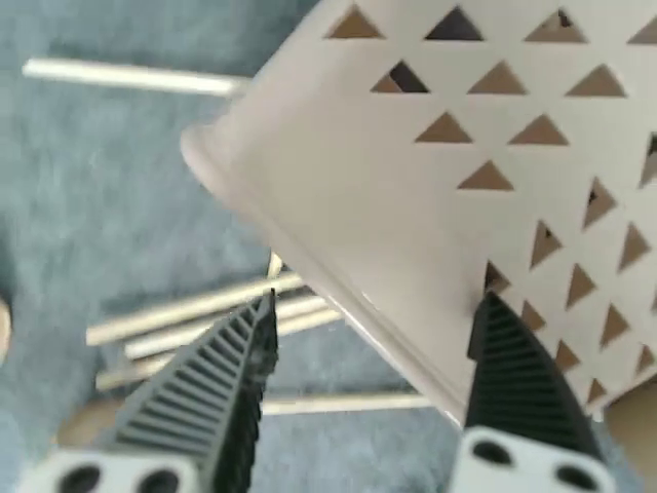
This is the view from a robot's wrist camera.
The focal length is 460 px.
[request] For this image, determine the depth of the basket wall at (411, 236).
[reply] about 0.126 m
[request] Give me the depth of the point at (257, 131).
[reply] about 0.115 m
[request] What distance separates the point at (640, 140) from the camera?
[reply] about 0.119 m
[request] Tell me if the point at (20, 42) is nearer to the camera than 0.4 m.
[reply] yes
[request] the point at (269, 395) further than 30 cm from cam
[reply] no
